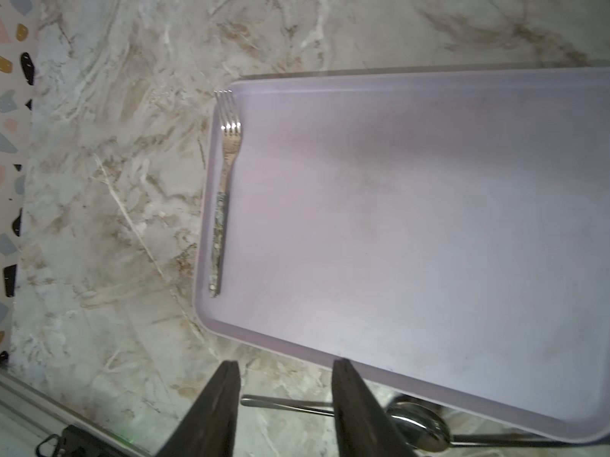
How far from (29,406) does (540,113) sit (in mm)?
755

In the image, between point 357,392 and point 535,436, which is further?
point 535,436

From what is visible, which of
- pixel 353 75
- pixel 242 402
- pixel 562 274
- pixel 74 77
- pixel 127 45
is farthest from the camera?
pixel 74 77

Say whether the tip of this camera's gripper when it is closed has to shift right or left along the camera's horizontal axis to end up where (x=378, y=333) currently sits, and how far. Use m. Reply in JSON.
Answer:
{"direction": "right", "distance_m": 0.077}

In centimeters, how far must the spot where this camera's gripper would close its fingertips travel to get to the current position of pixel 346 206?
19.0

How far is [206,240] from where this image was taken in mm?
302

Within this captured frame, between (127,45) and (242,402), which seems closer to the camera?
(242,402)

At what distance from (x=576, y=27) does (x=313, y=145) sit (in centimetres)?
23.0

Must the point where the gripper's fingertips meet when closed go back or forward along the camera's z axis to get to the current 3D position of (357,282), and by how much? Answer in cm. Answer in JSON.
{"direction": "forward", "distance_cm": 16.7}

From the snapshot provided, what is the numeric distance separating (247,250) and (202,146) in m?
0.136

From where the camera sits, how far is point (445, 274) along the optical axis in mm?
244

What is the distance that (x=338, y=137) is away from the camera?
26.7cm

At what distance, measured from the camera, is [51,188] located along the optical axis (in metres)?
0.380

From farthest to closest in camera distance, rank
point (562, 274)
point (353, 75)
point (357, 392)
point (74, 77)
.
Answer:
point (74, 77) > point (353, 75) > point (562, 274) > point (357, 392)

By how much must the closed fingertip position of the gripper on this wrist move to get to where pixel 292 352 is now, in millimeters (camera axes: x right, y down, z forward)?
(-7, 74, 182)

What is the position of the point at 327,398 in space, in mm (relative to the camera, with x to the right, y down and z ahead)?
(23, 167, 273)

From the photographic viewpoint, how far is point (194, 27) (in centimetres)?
31.6

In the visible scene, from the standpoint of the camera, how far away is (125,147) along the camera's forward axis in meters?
0.342

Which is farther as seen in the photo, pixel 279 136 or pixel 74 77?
pixel 74 77

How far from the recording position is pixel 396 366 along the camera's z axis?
25.5 cm

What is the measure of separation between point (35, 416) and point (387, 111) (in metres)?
0.656

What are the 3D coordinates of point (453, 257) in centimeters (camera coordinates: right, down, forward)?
(13.3, 2.4, 24.3)

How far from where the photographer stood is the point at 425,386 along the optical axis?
0.247 meters

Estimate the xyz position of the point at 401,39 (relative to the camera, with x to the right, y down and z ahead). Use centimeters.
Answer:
(9.3, -17.3, 25.8)

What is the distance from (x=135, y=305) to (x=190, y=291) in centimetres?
9.4

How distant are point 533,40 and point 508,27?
0.023 metres

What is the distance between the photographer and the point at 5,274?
0.410m
